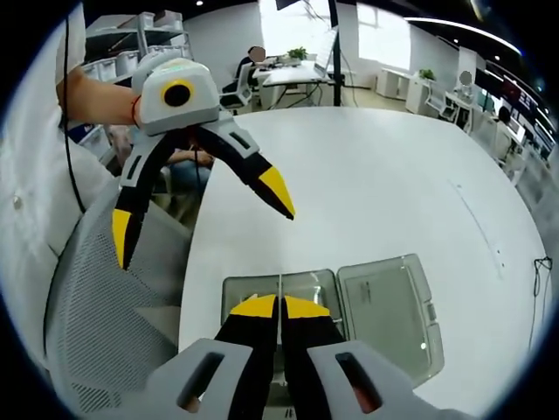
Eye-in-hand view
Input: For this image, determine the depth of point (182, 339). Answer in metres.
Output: 0.171
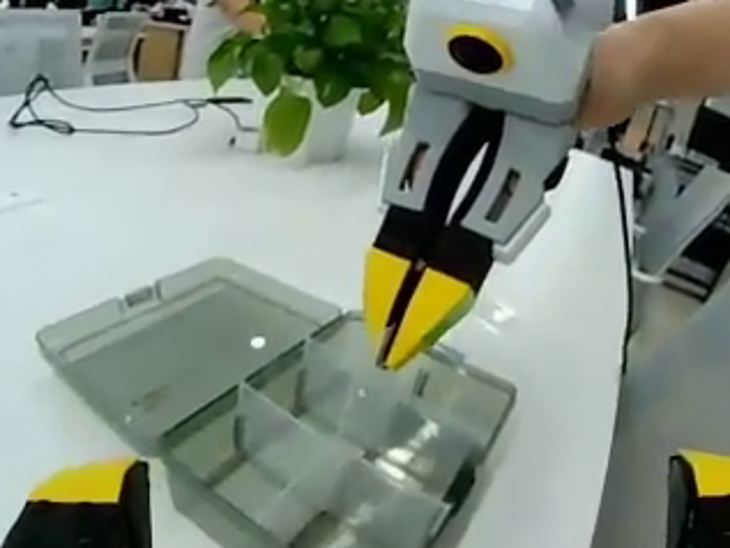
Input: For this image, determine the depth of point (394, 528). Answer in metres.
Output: 0.204
